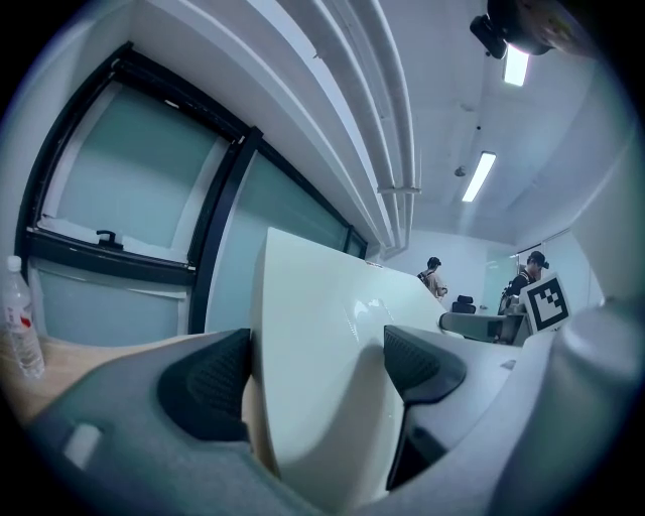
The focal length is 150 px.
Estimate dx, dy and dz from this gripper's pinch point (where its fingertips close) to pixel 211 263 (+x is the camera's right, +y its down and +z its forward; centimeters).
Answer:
(-56.7, -1.4, 56.3)

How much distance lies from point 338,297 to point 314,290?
0.02 meters

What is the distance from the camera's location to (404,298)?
143 mm

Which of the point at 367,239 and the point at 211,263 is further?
the point at 367,239

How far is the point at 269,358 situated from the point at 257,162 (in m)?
1.15

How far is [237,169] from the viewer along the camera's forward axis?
698mm

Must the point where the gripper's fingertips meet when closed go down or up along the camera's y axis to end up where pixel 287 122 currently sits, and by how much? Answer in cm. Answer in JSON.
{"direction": "up", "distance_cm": 78.0}

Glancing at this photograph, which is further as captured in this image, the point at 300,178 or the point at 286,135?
the point at 300,178

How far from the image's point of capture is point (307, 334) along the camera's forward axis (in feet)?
0.26

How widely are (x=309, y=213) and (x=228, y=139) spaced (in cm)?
94.9

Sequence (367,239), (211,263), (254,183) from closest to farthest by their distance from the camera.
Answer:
(211,263) < (254,183) < (367,239)

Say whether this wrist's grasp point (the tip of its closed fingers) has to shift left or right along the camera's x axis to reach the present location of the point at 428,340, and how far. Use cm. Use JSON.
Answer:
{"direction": "right", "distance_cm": 4.2}

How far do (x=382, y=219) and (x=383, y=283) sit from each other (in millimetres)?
2363

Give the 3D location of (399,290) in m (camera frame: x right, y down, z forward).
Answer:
(0.083, 0.037, 0.149)

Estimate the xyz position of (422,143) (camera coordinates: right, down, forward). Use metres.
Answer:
(1.576, -1.749, 1.784)

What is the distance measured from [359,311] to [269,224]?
1.10 meters

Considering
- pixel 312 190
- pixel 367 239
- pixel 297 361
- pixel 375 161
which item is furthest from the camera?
pixel 367 239

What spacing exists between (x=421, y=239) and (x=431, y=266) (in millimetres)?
1371

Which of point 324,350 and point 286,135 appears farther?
point 286,135

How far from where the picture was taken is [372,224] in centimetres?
213.6

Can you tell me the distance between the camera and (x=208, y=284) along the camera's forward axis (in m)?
0.67

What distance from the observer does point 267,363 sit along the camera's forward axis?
0.190 ft

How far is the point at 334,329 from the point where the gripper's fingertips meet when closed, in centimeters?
2.2

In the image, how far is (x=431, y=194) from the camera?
287.7cm

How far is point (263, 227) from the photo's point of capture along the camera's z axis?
1.05 metres

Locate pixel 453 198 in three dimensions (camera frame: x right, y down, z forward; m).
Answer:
(2.965, -1.305, 2.675)

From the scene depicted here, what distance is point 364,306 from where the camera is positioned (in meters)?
0.11
